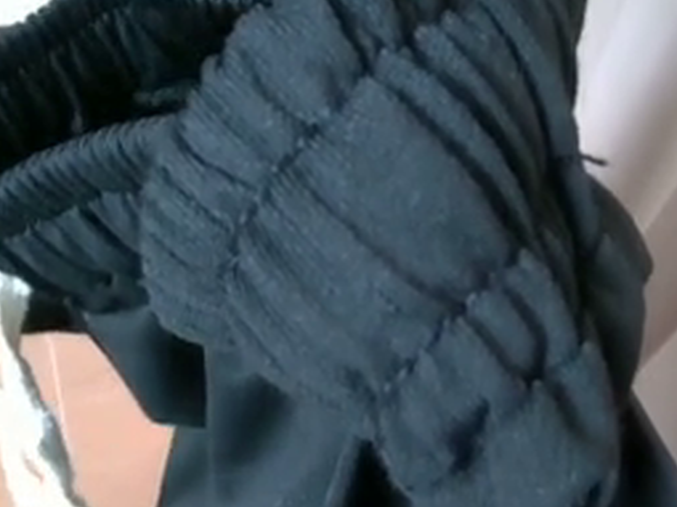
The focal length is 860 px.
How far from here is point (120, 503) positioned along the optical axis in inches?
48.13

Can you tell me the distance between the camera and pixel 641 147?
1.065 m

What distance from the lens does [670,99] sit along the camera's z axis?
1002 mm

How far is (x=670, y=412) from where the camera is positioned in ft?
3.623
